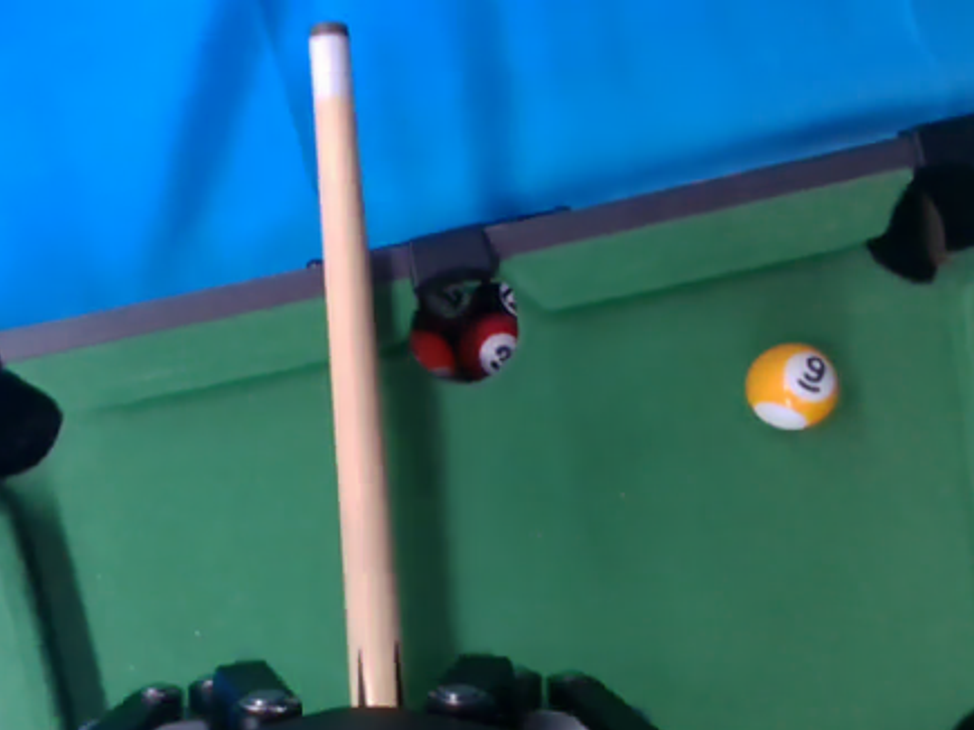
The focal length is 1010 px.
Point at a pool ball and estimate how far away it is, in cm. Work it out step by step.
Location: (793, 392)
Endpoints: (792, 343), (792, 428)
Size in the image = 428 - 343 = 85 px
Real size ≈ 2.5 cm
Distance = focal length * real size / size in the image = 1010 * 2.5 / 85 = 29.7 cm
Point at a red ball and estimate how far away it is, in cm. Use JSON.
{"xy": [491, 339], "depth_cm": 33.7}
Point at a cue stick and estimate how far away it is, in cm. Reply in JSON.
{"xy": [366, 540], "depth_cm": 29.1}
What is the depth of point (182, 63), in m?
0.353
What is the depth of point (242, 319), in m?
0.294
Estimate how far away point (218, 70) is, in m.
0.353
